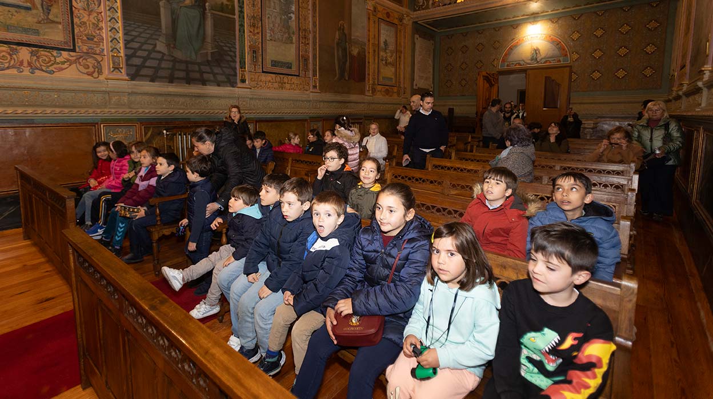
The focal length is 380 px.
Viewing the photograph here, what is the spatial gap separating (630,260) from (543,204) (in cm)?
121

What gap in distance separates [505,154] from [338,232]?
2615 millimetres

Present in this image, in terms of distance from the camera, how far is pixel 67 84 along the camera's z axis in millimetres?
5844

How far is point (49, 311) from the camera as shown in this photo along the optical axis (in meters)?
3.28

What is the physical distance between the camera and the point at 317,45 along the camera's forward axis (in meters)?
9.88

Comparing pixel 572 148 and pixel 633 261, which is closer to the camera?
pixel 633 261

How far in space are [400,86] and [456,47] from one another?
9.55 feet

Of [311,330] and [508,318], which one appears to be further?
[311,330]

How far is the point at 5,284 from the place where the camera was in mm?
3750

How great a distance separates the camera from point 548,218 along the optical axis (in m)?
2.53

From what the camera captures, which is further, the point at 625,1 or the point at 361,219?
the point at 625,1

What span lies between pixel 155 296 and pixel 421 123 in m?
4.50

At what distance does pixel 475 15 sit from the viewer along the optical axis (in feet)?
40.5

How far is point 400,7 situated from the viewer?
12398 mm

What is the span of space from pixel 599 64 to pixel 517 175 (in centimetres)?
1020

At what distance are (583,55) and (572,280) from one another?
12931 mm

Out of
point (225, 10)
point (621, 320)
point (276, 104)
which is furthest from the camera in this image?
point (276, 104)

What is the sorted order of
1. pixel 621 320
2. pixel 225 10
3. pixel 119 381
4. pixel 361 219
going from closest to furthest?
pixel 621 320 → pixel 119 381 → pixel 361 219 → pixel 225 10

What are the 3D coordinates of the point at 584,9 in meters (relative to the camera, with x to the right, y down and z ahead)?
(6.94, -5.77, 11.50)

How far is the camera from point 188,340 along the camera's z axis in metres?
1.23

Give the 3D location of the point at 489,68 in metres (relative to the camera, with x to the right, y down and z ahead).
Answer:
(4.70, -4.62, 13.39)

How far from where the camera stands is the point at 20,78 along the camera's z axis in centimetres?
539

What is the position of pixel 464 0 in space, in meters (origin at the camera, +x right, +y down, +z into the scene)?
(3.36, -6.17, 11.76)
